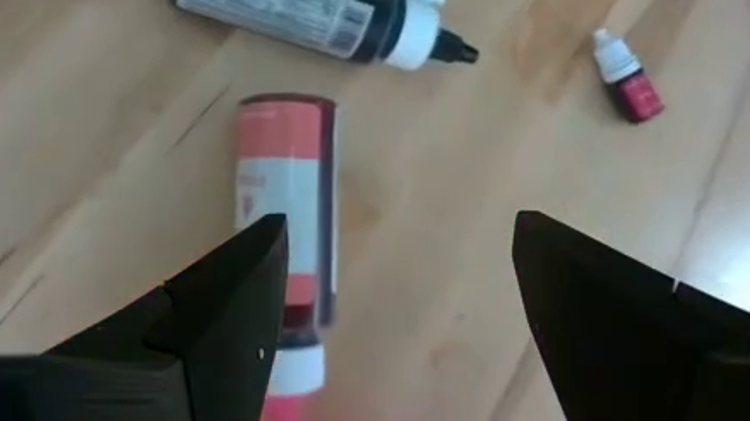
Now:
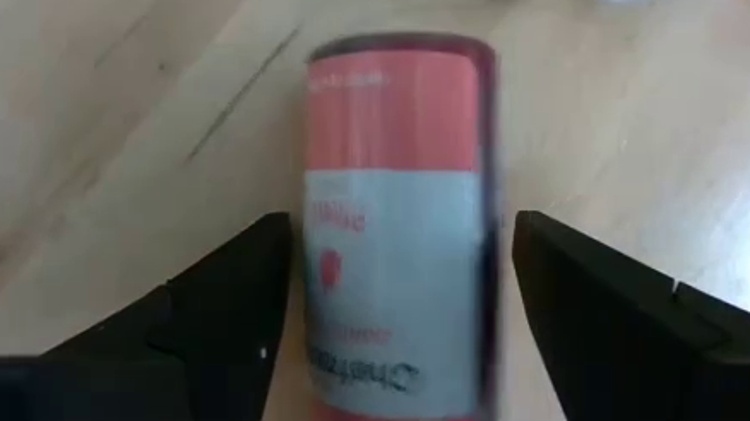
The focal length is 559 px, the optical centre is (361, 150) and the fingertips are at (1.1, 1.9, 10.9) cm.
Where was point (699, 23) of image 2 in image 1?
[473, 80]
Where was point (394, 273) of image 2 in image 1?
[274, 208]
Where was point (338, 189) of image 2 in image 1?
[252, 167]
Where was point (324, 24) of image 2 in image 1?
[241, 87]
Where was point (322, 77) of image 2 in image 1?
[247, 112]
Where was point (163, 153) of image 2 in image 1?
[152, 153]
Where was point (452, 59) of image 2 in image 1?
[309, 107]
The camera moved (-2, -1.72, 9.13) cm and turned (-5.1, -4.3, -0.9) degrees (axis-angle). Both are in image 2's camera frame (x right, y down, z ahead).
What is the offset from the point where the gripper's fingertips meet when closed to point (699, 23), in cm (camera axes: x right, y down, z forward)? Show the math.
Match in image 1: (473, 80)
Lens distortion: small
Corrected for the turn = (473, 80) rotated by (5.1, 4.3, 0.9) degrees = (521, 29)
Parallax in x = 521 - 699 = -178 px
Pixels from centre = 521 - 361 = 160 px
Depth = (focal length * move right - pixels from centre * move ahead) / parallax = (559 * (-2) - 160 * 9.13) / (-178) = (-1118 - 1460.8) / (-178) = -2578.8 / (-178) = 14.5 cm
Right of the camera = (x - centre x) * depth / focal length = (699 - 361) * 14.5 / 559 = 8.8 cm
Down from the camera = (y - centre y) * depth / focal length = (23 - 150) * 14.5 / 559 = -3.3 cm
From the fingertips = (right, down, depth) - fingertips = (8.8, -3.3, 14.5) - (1.1, 1.9, 10.9) = (7.7, -5.2, 3.6) cm
Between the fingers? no
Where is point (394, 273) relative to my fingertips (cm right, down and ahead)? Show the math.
Match in image 1: (274, 208)
Lens distortion: small
Corrected for the turn = (274, 208) rotated by (5.1, 4.3, 0.9) degrees = (316, 157)
Parallax in y = 157 - 273 = -116 px
Pixels from centre = 157 - 150 = 7 px
Depth = (focal length * move down - pixels from centre * move ahead) / parallax = (559 * (-1.72) - 7 * 9.13) / (-116) = (-961.48 - 63.91) / (-116) = -1025.39 / (-116) = 8.8 cm
Right of the camera = (x - centre x) * depth / focal length = (394 - 361) * 8.8 / 559 = 0.5 cm
Down from the camera = (y - centre y) * depth / focal length = (273 - 150) * 8.8 / 559 = 1.9 cm
From the fingertips = (right, down, depth) - fingertips = (0.5, 1.9, 8.8) - (1.1, 1.9, 10.9) = (-0.6, 0.0, -2.1) cm
Between the fingers? yes
